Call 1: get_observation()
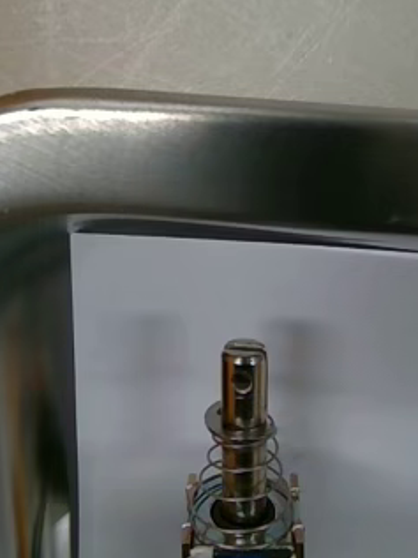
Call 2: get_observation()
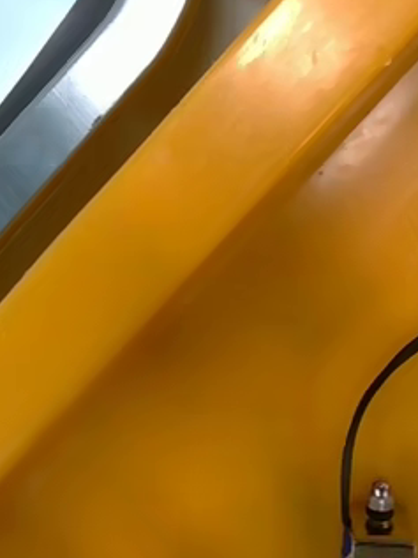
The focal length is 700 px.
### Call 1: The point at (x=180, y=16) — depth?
About 9 cm.

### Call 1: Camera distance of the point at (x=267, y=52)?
About 9 cm.

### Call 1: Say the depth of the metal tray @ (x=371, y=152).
About 7 cm.

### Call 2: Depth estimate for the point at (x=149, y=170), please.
About 9 cm.

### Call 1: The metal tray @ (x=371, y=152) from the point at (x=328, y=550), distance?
About 7 cm.

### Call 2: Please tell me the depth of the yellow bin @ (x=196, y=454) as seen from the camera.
About 16 cm.

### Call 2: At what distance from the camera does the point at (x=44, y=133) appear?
About 12 cm.

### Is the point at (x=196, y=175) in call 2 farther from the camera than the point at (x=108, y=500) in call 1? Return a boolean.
False

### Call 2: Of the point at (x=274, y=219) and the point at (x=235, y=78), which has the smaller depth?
The point at (x=235, y=78).

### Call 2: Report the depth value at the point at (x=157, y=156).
About 9 cm.

